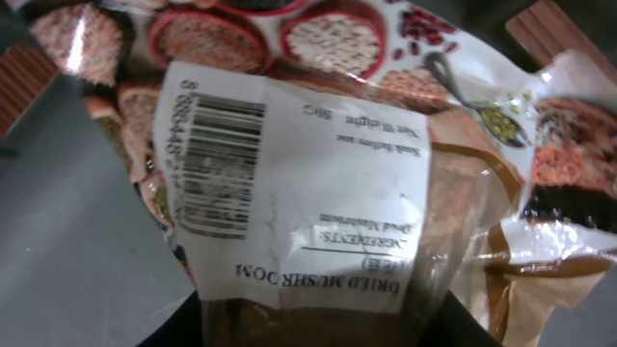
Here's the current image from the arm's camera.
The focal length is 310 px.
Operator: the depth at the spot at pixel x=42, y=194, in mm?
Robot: 95mm, roughly.
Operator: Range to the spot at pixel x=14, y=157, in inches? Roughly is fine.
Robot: It's about 3in away.
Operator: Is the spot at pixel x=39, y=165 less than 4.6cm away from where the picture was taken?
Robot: no
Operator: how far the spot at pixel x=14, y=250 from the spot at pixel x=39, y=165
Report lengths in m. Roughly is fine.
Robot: About 0.03m apart.
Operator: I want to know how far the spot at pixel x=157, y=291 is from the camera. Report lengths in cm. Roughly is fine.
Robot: The depth is 10cm.
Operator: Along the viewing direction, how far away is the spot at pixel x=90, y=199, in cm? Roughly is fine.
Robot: Depth: 10cm.
